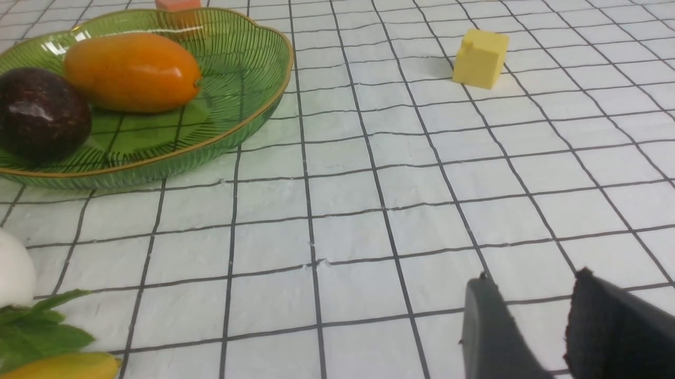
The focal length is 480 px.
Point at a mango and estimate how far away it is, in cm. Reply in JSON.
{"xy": [134, 72], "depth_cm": 35.5}
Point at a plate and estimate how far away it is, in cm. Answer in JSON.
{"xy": [141, 148], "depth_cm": 35.8}
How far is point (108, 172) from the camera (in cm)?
28.3
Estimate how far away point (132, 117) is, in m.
0.39
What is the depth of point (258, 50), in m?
0.42
